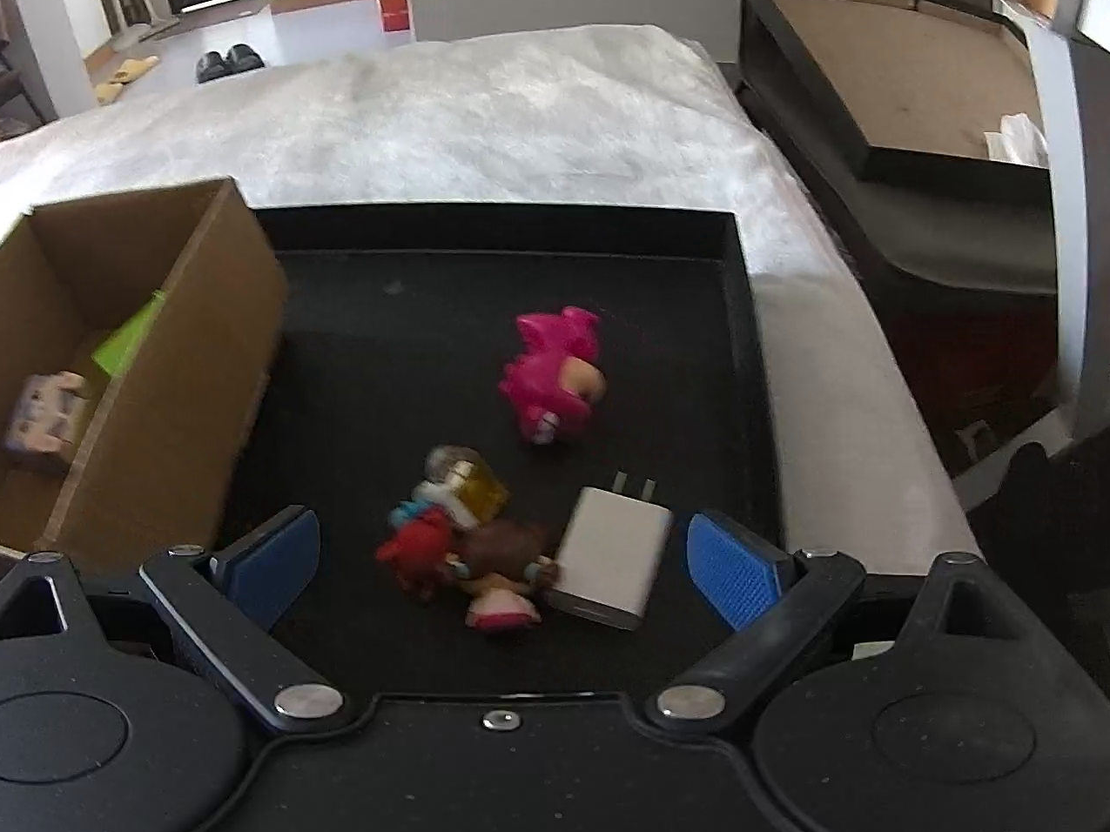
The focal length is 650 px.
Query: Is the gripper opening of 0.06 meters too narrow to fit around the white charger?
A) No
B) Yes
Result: A)
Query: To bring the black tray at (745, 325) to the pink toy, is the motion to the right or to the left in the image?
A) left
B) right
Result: A)
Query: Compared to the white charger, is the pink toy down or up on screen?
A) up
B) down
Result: A)
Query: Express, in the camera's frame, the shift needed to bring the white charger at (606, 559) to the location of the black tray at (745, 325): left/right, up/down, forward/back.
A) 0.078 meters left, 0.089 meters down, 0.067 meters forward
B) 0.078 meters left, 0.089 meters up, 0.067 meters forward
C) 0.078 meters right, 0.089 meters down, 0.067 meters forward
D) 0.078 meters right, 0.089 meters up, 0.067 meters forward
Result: D)
